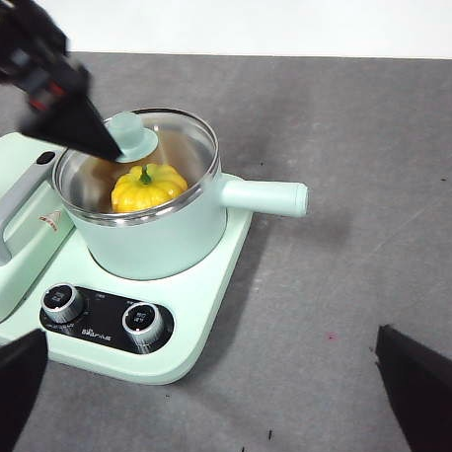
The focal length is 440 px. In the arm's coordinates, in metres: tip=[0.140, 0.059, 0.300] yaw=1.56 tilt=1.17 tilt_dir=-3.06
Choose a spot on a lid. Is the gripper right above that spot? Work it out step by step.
Lid: pixel (187, 147)
Where the gripper would land: below the picture
Offset right in the picture ≈ -0.056 m
Offset up in the picture ≈ 0.312 m
Picture right, in the arm's axes = (cos(yaw), sin(yaw)) = (cos(1.56), sin(1.56)) = (0.011, 1.000)
Picture up, in the arm's axes = (-sin(yaw), cos(yaw)) = (-1.000, 0.011)
Move = offset right × picture right + offset up × picture up = -0.056 × (0.011, 1.000) + 0.312 × (-1.000, 0.011) = (-0.313, -0.053) m
Target = tip + move = (0.140, 0.059) + (-0.313, -0.053) = (-0.173, 0.006) m
Distance to move = √((-0.313)² + (-0.053)²) = 0.317 m
Lined up (within 0.02 m)? 0.317 ≥ 0.02, so no
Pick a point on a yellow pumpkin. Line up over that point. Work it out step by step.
Yellow pumpkin: pixel (149, 185)
Where the gripper would land: below the picture
Offset right in the picture ≈ -0.100 m
Offset up in the picture ≈ 0.290 m
Picture right, in the arm's axes = (cos(yaw), sin(yaw)) = (cos(1.56), sin(1.56)) = (0.011, 1.000)
Picture up, in the arm's axes = (-sin(yaw), cos(yaw)) = (-1.000, 0.011)
Move = offset right × picture right + offset up × picture up = -0.100 × (0.011, 1.000) + 0.290 × (-1.000, 0.011) = (-0.291, -0.097) m
Target = tip + move = (0.140, 0.059) + (-0.291, -0.097) = (-0.151, -0.038) m
Distance to move = √((-0.291)² + (-0.097)²) = 0.307 m
Lined up before the move (within 0.02 m)? 0.307 ≥ 0.02, so no
